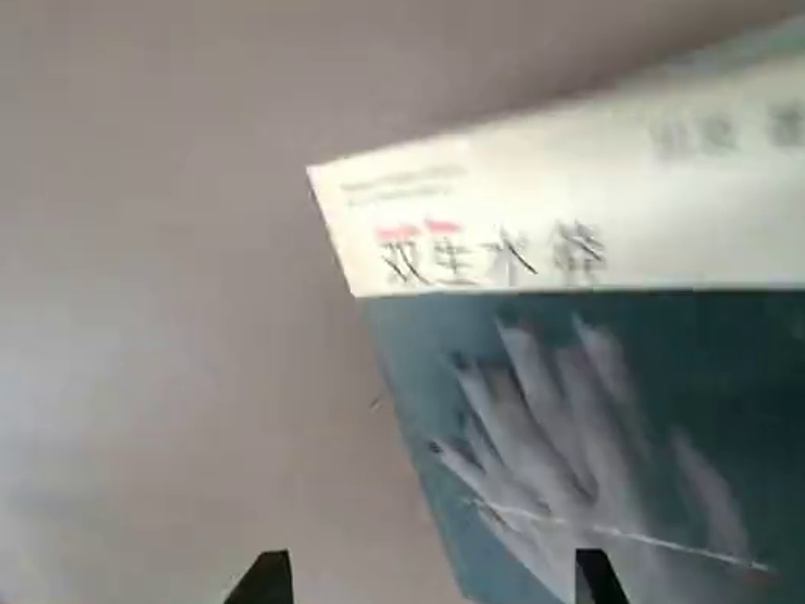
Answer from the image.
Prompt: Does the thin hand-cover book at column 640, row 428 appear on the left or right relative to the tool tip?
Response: right

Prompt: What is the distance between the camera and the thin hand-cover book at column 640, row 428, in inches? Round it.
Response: 8

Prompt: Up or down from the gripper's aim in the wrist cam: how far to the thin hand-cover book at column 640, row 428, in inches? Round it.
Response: up 1

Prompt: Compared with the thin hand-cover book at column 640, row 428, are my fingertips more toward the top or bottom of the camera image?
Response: bottom

